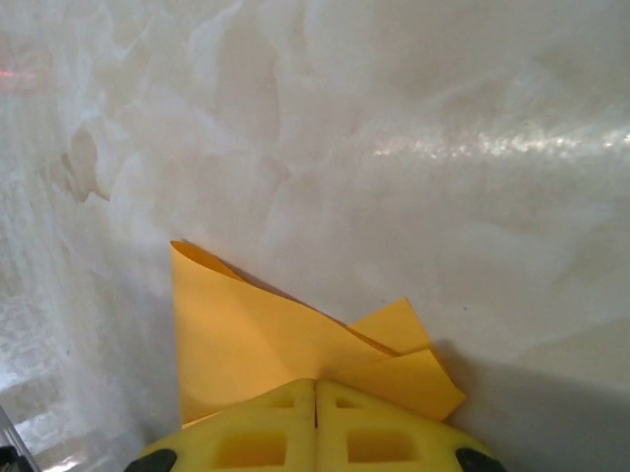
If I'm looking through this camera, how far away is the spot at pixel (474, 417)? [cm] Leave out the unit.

6.9

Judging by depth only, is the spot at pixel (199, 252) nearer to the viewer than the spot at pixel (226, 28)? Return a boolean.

False

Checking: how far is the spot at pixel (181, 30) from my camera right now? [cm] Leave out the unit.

10.2

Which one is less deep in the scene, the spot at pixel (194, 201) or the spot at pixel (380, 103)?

spot at pixel (380, 103)

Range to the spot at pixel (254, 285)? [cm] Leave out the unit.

10.3

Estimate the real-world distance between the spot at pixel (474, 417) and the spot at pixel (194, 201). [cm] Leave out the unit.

8.1

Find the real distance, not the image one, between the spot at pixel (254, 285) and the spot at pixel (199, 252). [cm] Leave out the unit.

2.2

